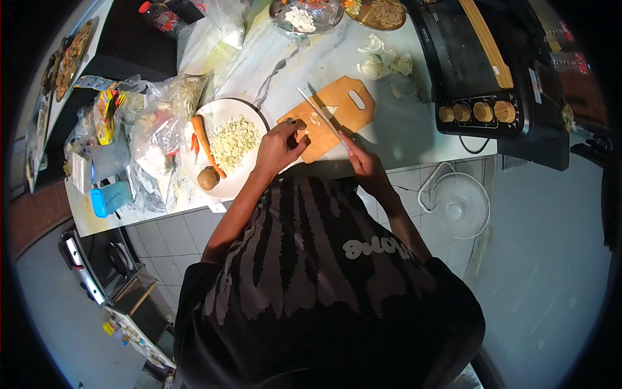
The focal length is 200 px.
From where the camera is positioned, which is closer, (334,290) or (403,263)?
(334,290)

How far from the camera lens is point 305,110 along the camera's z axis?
17.28 inches

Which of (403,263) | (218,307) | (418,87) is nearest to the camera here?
(218,307)

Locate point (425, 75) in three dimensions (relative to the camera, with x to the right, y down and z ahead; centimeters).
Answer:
(31.8, -35.9, 42.0)

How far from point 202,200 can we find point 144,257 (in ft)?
6.912

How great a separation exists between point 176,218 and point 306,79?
1798 mm

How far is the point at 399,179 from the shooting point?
148.2 cm

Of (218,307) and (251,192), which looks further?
(251,192)

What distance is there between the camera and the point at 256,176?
0.424m

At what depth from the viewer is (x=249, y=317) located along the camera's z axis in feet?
0.535

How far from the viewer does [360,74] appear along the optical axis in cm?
42.4

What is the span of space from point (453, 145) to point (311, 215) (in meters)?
0.520

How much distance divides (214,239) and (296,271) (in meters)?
0.261

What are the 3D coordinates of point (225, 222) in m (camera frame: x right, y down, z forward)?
(-0.194, 0.048, 0.406)

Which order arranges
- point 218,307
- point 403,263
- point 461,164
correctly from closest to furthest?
point 218,307 → point 403,263 → point 461,164

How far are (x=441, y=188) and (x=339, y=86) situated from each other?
129.6cm

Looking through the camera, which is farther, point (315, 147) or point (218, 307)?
point (315, 147)

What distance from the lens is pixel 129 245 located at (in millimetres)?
1577

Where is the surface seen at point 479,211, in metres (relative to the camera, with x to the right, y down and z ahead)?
(1.101, 0.070, 0.980)

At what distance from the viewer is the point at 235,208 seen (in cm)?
41.5

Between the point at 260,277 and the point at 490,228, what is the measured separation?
7.470 feet

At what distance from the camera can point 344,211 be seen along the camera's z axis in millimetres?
304

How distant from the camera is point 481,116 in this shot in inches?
10.35
